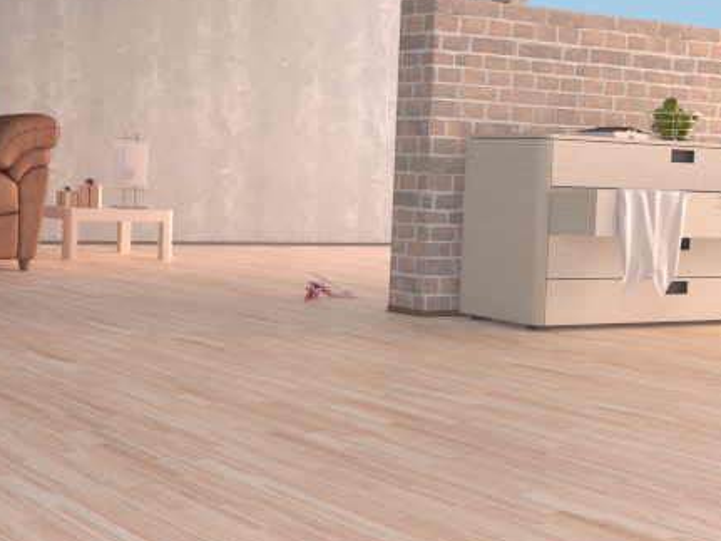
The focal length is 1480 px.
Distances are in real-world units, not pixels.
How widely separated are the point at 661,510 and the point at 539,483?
0.74 feet

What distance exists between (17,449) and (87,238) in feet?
19.0

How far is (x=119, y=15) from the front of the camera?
814 centimetres

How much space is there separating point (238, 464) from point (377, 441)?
1.12ft

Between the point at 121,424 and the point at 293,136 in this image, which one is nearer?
the point at 121,424

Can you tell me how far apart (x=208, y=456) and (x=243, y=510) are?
1.24 feet

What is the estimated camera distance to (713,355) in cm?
415

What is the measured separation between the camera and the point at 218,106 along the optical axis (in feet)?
27.9

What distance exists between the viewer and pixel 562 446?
269 cm

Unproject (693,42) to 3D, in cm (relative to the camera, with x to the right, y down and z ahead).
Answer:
(123, -84, 549)

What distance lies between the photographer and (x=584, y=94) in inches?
205

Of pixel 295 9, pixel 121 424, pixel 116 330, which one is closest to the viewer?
pixel 121 424

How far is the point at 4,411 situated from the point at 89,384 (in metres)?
0.38

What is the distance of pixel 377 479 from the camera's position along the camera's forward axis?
234 centimetres

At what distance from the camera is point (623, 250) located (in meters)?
4.45

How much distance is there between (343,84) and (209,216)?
47.1 inches

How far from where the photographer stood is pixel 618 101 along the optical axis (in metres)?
5.30

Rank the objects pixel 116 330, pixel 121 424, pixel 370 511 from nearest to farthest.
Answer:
pixel 370 511, pixel 121 424, pixel 116 330

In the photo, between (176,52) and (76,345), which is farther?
(176,52)

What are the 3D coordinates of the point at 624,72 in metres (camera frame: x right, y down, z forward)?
(0.95, -0.71, 5.31)

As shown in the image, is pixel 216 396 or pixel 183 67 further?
pixel 183 67

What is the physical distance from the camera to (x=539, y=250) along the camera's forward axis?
458 cm

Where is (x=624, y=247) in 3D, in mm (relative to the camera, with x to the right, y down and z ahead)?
(791, -70, 4442)
